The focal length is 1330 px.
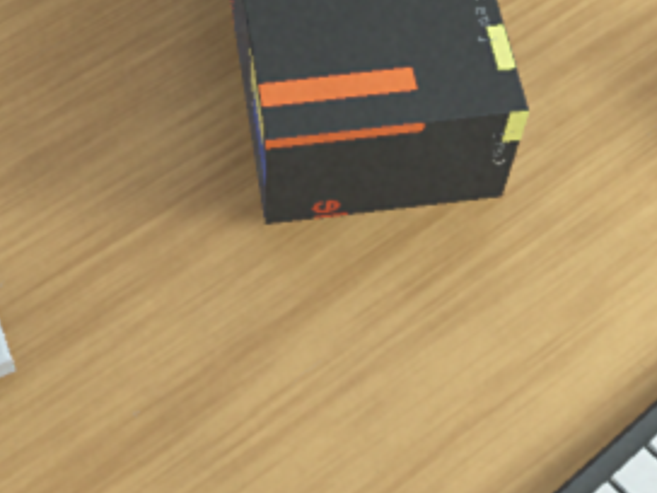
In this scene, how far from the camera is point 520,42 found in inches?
22.85

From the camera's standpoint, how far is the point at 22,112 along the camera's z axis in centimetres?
55.3

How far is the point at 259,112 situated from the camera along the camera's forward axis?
488mm

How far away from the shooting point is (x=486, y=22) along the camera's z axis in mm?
503

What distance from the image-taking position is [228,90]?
22.14 inches

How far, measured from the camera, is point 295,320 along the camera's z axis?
515mm

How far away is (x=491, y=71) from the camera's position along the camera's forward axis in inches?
19.41
